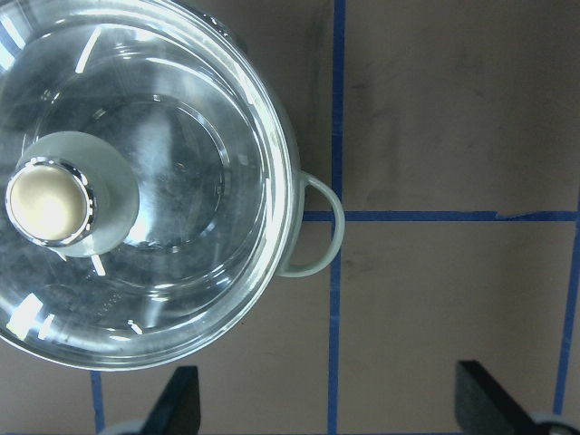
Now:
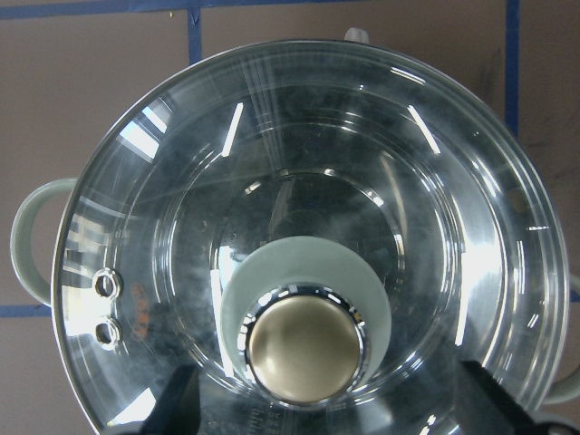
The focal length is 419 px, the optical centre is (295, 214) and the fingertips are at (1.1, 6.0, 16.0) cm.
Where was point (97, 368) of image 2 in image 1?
out of view
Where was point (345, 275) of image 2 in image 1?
[88, 155]
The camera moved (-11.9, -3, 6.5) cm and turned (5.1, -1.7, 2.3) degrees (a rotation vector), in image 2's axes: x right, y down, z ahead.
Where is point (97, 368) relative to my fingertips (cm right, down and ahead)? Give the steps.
Same point in image 1: out of view, so can't triangulate
Depth by eye ≈ 20.0 cm
Right of the camera = (x − centre x) × depth ÷ focal length = (97 − 295) × 20.0 ÷ 419 = -9.5 cm
Down from the camera = (y − centre y) × depth ÷ focal length = (368 − 214) × 20.0 ÷ 419 = 7.4 cm
From the fingertips = (right, down, depth) − fingertips = (-9.5, 7.4, 20.0) − (1.1, 6.0, 16.0) = (-10.6, 1.4, 4.0) cm
Would closing now pinch that exact spot? no
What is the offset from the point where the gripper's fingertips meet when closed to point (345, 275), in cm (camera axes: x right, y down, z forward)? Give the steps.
Same point in image 1: (88, 155)
Lens distortion: small
With the camera's turn undone = (88, 155) rotated by (-5.1, 1.7, -2.3) degrees = (103, 201)
Parallax in x = 103 − 345 = -242 px
Pixels from centre = 103 − 295 = -192 px
Depth = (focal length × move right − pixels from centre × move ahead) ÷ parallax = (419 × (-11.9) − (-192) × 6.5) ÷ (-242) = (-4986.1 − (-1248)) ÷ (-242) = -3738.1 ÷ (-242) = 15.4 cm
Right of the camera = (x − centre x) × depth ÷ focal length = (345 − 295) × 15.4 ÷ 419 = 1.8 cm
Down from the camera = (y − centre y) × depth ÷ focal length = (275 − 214) × 15.4 ÷ 419 = 2.2 cm
From the fingertips = (right, down, depth) − fingertips = (1.8, 2.2, 15.4) − (1.1, 6.0, 16.0) = (0.7, -3.8, -0.6) cm
Would closing now pinch that exact spot? no
